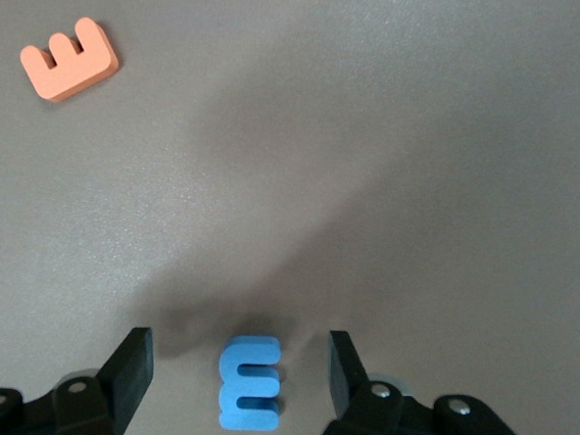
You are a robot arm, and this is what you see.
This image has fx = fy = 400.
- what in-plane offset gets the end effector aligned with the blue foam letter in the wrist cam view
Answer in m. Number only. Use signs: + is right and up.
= [0.005, -0.007]
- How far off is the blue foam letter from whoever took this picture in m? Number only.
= 0.156
